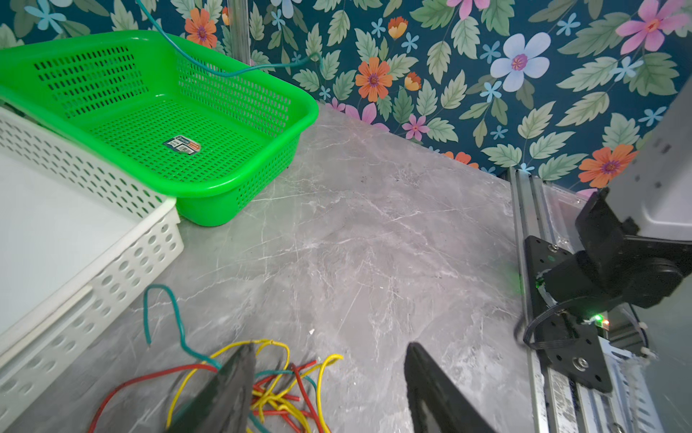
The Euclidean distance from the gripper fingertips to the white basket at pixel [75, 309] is 0.216 m.
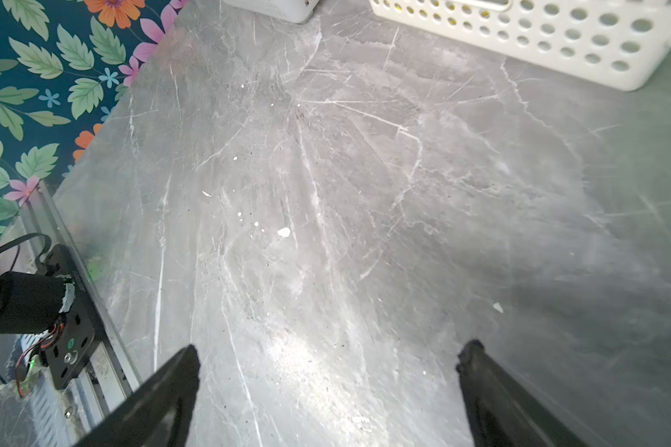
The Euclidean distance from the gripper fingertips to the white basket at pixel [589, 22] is 0.227 m.
